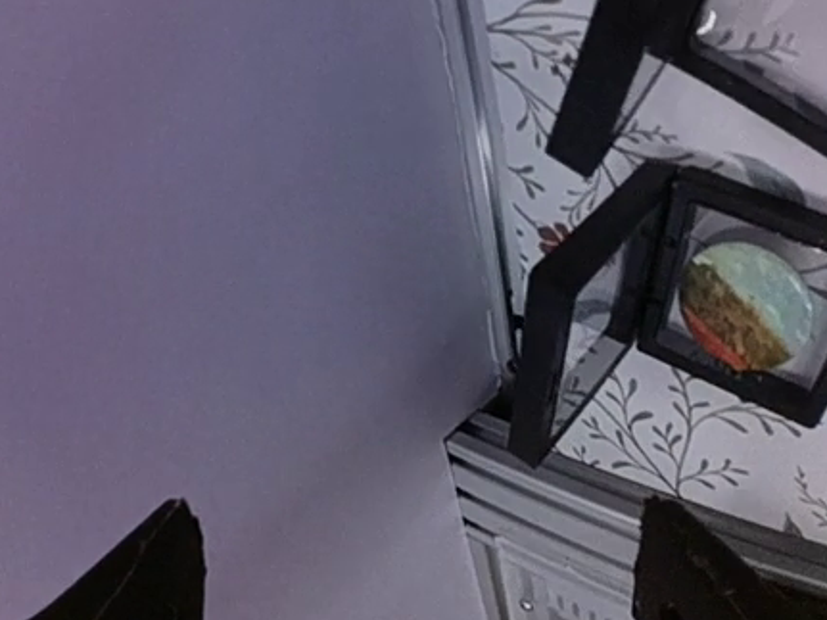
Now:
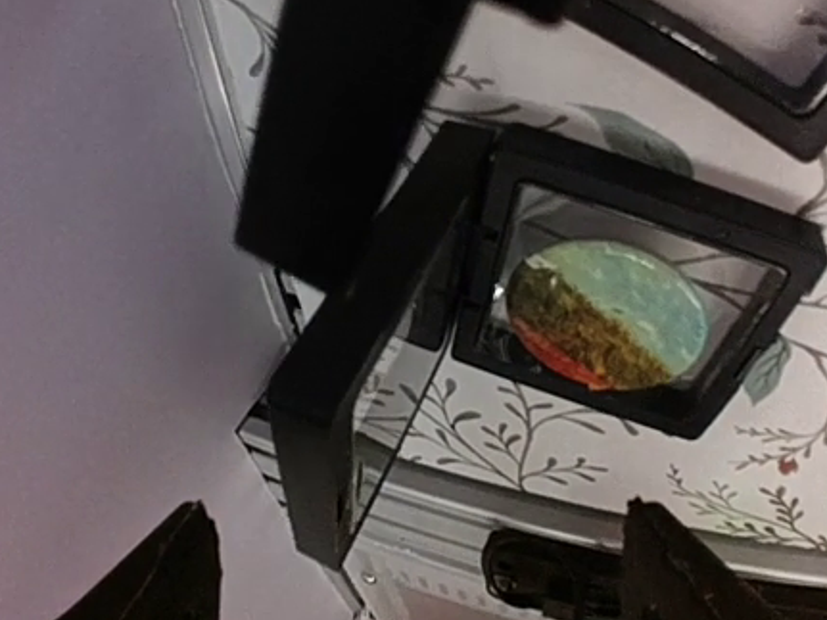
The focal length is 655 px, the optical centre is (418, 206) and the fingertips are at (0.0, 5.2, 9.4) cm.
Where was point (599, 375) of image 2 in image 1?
[740, 355]
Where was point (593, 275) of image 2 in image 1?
[736, 268]
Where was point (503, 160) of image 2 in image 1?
[680, 186]
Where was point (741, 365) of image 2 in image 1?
out of view
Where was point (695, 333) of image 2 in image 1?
[805, 316]
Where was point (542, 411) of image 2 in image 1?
[700, 410]
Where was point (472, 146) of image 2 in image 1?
[661, 176]
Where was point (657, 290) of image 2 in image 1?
[777, 280]
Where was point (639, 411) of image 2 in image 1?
[772, 399]
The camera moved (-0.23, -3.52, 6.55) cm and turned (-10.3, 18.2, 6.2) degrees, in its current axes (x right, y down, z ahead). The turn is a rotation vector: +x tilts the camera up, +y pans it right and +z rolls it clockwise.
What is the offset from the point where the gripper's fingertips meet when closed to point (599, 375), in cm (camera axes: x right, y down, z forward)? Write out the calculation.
Same point in image 1: (740, 355)
Lens distortion: significant, but it mostly cancels in the depth
With the camera's turn undone = (740, 355) rotated by (10.3, -18.2, -6.2) degrees = (512, 205)
Shift in y = 205 - 375 = -170 px
Pixels from centre = 205 - 206 = -1 px
Depth = (focal length * move down - pixels from centre * move ahead) / shift = (655 * (-3.52) - (-1) * 6.55) / (-170) = (-2305.6 - (-6.55)) / (-170) = -2299.05 / (-170) = 13.5 cm
Right of the camera ≈ 3.9 cm
Down from the camera ≈ 3.7 cm
From the fingertips = (right, down, depth) - fingertips = (3.9, 3.7, 13.5) - (0.0, 5.2, 9.4) = (3.9, -1.5, 4.1) cm
Between the fingers? no
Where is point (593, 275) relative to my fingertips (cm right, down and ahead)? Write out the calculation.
Same point in image 1: (736, 268)
Lens distortion: significant, but it mostly cancels in the depth
With the camera's turn undone = (736, 268) rotated by (10.3, -18.2, -6.2) degrees = (505, 128)
Shift in y = 128 - 275 = -147 px
Pixels from centre = 128 - 206 = -78 px
Depth = (focal length * move down - pixels from centre * move ahead) / shift = (655 * (-3.52) - (-78) * 6.55) / (-147) = (-2305.6 - (-510.9)) / (-147) = -1794.7 / (-147) = 12.2 cm
Right of the camera = (x - centre x) * depth / focal length = (593 - 418) * 12.2 / 655 = 3.3 cm
Down from the camera = (y - centre y) * depth / focal length = (275 - 206) * 12.2 / 655 = 1.3 cm
From the fingertips = (right, down, depth) - fingertips = (3.3, 1.3, 12.2) - (0.0, 5.2, 9.4) = (3.3, -3.9, 2.8) cm
Between the fingers? no
